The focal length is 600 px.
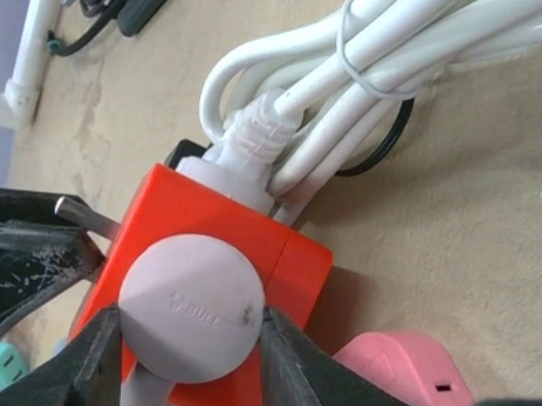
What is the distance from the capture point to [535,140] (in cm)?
15.4

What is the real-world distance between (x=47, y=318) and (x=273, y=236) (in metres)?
0.375

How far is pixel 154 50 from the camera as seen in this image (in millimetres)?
354

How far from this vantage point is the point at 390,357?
0.534ft

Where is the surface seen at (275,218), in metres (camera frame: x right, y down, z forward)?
(0.001, 0.005, 0.187)

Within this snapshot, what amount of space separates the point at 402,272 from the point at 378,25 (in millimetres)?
81

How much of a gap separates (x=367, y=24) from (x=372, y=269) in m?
0.084

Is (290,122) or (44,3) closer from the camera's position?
(290,122)

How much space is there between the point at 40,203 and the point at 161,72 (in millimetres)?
182

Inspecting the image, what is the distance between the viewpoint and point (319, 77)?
0.147 metres

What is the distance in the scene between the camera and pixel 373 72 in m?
0.137

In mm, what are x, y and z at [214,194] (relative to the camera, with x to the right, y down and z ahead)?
(-16, -2, 165)

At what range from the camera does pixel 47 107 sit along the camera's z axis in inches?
21.82

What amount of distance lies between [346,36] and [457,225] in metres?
0.063

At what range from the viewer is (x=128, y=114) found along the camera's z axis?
1.237ft

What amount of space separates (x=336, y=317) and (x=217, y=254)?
0.071 metres

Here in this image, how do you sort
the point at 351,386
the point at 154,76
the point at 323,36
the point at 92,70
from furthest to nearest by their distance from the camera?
1. the point at 92,70
2. the point at 154,76
3. the point at 323,36
4. the point at 351,386

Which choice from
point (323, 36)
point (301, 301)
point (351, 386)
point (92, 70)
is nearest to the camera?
point (351, 386)

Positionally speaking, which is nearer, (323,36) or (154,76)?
(323,36)

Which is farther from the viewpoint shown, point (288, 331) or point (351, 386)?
point (288, 331)

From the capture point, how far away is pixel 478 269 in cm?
16.2

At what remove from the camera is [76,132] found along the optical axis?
470 millimetres

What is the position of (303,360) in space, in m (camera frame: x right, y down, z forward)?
(0.005, 0.027, 0.103)
